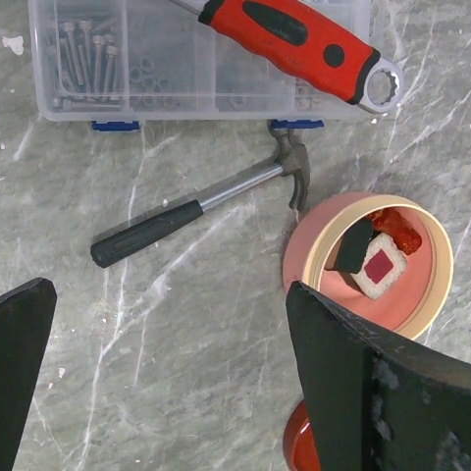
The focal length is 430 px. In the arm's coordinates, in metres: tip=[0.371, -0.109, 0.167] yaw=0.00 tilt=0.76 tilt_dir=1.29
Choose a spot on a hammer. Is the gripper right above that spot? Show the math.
Hammer: pixel (142, 235)
Where the gripper would land: (123, 229)
Offset right in the picture ≈ 0.013 m
Offset up in the picture ≈ -0.004 m
Picture right, in the arm's axes = (cos(yaw), sin(yaw)) = (cos(0.00), sin(0.00)) = (1.000, 0.000)
Picture up, in the arm's axes = (-sin(yaw), cos(yaw)) = (0.000, 1.000)
Move = offset right × picture right + offset up × picture up = 0.013 × (1.000, 0.000) + (-0.004) × (0.000, 1.000) = (0.013, -0.004) m
Goal = tip + move = (0.371, -0.109) + (0.013, -0.004) = (0.384, -0.113) m
Distance to move = √(0.013² + (-0.004)²) = 0.014 m
Lined up (within 0.02 m)? 0.014 < 0.02, so yes
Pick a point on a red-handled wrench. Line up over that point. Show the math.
Red-handled wrench: pixel (278, 28)
Where the gripper would land: (123, 229)
Offset right in the picture ≈ 0.079 m
Offset up in the picture ≈ 0.118 m
Picture right, in the arm's axes = (cos(yaw), sin(yaw)) = (cos(0.00), sin(0.00)) = (1.000, 0.000)
Picture up, in the arm's axes = (-sin(yaw), cos(yaw)) = (0.000, 1.000)
Move = offset right × picture right + offset up × picture up = 0.079 × (1.000, 0.000) + 0.118 × (0.000, 1.000) = (0.079, 0.118) m
Goal = tip + move = (0.371, -0.109) + (0.079, 0.118) = (0.450, 0.009) m
Distance to move = √(0.079² + 0.118²) = 0.142 m
Lined up before the move (within 0.02 m)? 0.142 ≥ 0.02, so no
